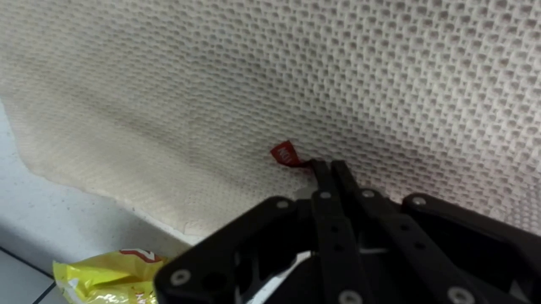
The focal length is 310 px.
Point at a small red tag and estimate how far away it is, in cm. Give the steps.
Location: (284, 154)
Edges: (277, 162), (295, 151)
Size in the image = √((295 - 277)² + (162 - 151)²) = 21 px
Physical size ≈ 1.3 cm
Depth = focal length × physical size / size in the image = 310 × 1.3 / 21 = 19.2 cm
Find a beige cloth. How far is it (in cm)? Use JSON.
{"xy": [158, 89], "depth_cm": 18.5}
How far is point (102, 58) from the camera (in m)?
0.185
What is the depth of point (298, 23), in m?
0.140
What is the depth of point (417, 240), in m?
0.089
